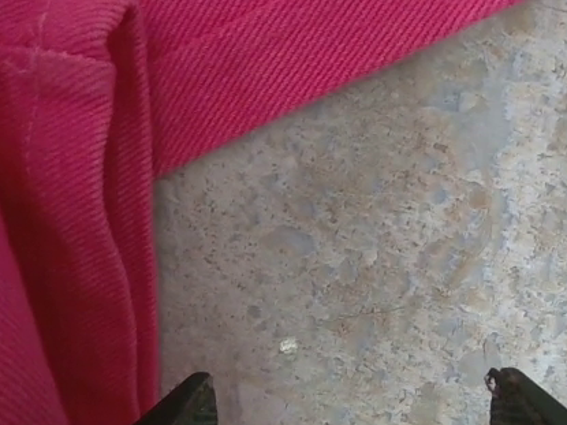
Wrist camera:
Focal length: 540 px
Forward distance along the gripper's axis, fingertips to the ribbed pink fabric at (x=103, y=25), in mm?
30 millimetres
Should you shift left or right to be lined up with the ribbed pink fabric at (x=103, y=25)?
left
